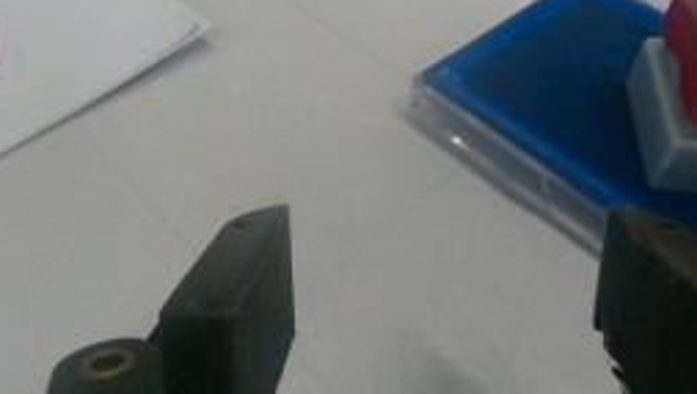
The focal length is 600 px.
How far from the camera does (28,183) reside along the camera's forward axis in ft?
0.587

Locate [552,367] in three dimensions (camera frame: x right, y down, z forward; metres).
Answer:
(0.049, 0.041, 0.139)

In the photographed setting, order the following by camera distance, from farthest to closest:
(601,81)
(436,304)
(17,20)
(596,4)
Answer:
(17,20) > (596,4) > (601,81) > (436,304)

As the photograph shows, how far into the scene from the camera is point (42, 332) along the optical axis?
0.149m

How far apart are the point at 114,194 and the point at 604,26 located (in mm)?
164

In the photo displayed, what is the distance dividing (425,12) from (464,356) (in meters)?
0.137

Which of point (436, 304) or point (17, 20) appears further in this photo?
point (17, 20)

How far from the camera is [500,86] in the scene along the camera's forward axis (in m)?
0.177

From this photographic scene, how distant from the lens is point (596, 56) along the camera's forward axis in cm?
18.6

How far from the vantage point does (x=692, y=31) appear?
0.475 feet

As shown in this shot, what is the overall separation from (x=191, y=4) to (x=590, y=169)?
15.9 cm

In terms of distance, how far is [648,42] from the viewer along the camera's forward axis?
164 millimetres

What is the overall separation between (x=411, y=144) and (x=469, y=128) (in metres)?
0.019

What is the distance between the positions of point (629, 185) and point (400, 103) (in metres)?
0.076

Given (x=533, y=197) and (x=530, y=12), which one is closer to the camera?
(x=533, y=197)

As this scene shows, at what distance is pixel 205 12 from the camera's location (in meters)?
0.229

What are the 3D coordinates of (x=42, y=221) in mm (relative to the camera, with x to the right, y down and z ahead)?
(-84, 7, 170)

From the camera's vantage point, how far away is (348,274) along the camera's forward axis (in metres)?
0.156

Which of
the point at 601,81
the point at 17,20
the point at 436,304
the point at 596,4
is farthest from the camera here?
the point at 17,20

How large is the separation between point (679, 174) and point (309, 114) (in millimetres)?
109

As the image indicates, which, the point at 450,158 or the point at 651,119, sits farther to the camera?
the point at 450,158

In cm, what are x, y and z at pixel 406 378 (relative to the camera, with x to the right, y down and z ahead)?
(1.4, 4.3, 13.8)

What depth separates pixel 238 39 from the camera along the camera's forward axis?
0.218 m
